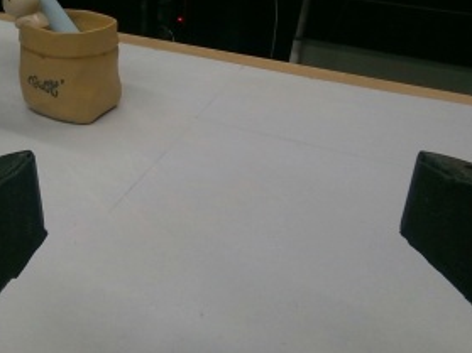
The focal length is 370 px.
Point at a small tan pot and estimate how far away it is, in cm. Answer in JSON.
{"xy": [70, 81], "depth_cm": 28.4}
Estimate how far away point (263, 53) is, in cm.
173.4
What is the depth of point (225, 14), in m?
1.707
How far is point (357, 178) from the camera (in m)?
0.259
